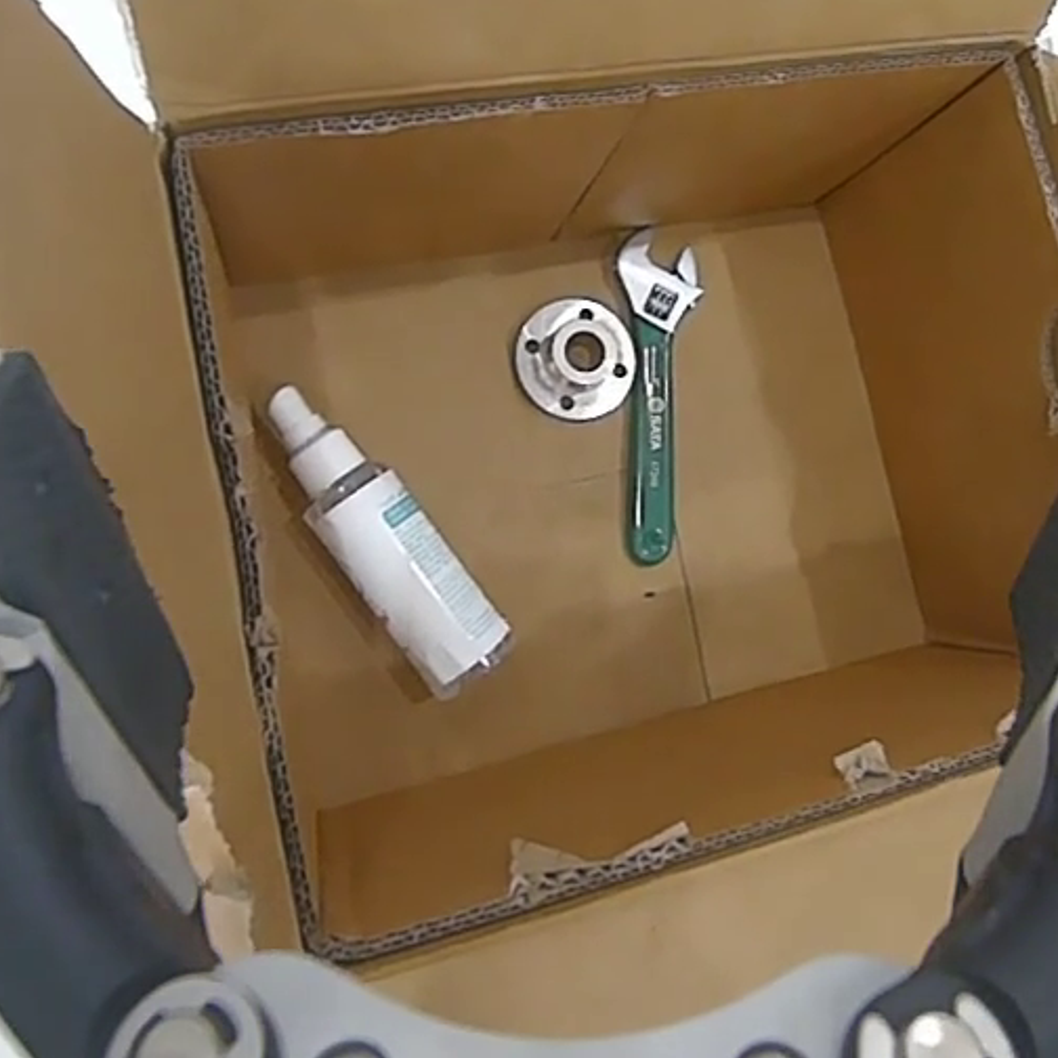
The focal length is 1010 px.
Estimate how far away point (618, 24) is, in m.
0.286
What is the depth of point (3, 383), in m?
0.105
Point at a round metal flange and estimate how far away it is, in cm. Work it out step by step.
Pixel: (576, 351)
Endpoints: (574, 297), (574, 420)
Span in pixels = 420 − 297 = 123 px
True span ≈ 5.3 cm
Distance = focal length × true span ÷ span in pixels = 1010 × 5.3 ÷ 123 = 43.5 cm
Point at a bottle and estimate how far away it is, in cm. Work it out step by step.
Pixel: (362, 513)
Endpoints: (273, 393), (479, 671)
Span in pixels = √((479 − 273)² + (671 − 393)²) = 346 px
True span ≈ 13.3 cm
Distance = focal length × true span ÷ span in pixels = 1010 × 13.3 ÷ 346 = 38.8 cm
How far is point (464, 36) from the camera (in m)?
0.273
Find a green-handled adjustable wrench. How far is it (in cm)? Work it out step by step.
Pixel: (660, 297)
Endpoints: (658, 265), (667, 554)
Span in pixels = √((667 − 658)² + (554 − 265)²) = 289 px
True span ≈ 12.5 cm
Distance = focal length × true span ÷ span in pixels = 1010 × 12.5 ÷ 289 = 43.7 cm
